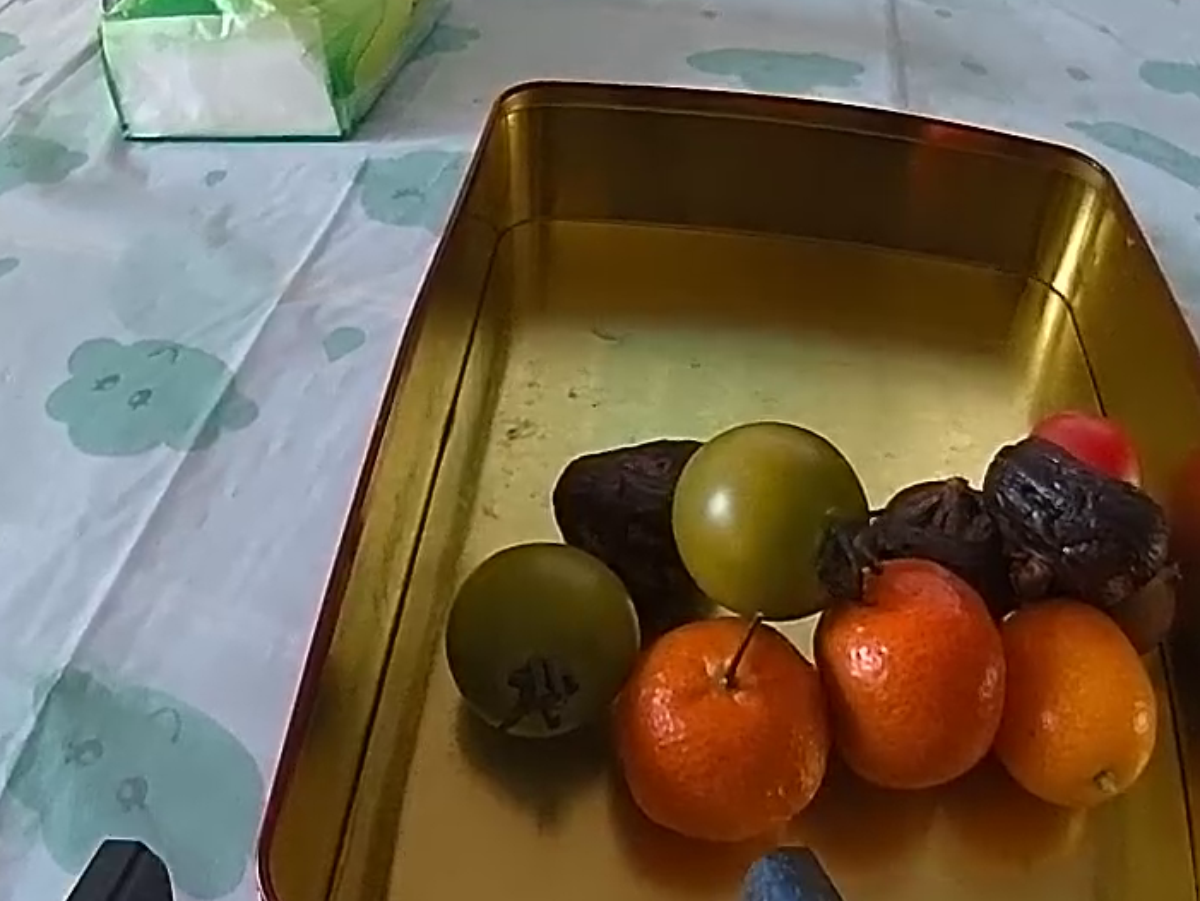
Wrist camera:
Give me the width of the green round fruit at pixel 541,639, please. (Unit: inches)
About 1.4 inches
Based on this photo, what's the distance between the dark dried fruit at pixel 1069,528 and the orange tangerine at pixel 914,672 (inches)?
About 1.7 inches
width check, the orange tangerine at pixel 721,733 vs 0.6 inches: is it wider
Yes
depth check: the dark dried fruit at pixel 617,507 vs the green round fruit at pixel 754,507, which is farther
The dark dried fruit
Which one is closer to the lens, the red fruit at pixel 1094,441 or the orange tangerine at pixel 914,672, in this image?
The orange tangerine
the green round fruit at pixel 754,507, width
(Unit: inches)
About 1.1 inches
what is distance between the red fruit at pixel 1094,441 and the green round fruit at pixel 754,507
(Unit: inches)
About 4.0 inches
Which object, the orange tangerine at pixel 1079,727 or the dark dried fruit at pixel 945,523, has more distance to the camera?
The dark dried fruit
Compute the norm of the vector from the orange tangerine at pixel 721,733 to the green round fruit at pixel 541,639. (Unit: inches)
About 1.4 inches
